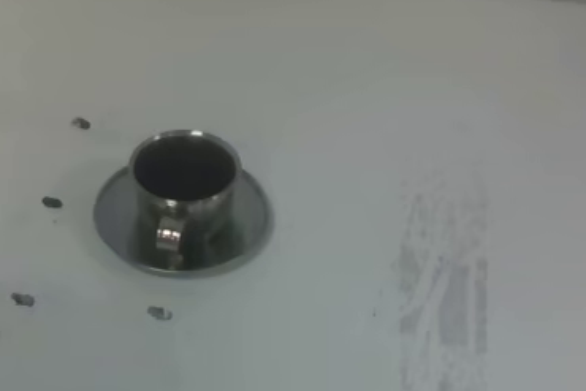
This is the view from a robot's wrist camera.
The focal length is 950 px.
Q: Before I pick it up, is the small steel teacup seen at (x=184, y=171) wider than 4 cm? Yes or no?
A: Yes.
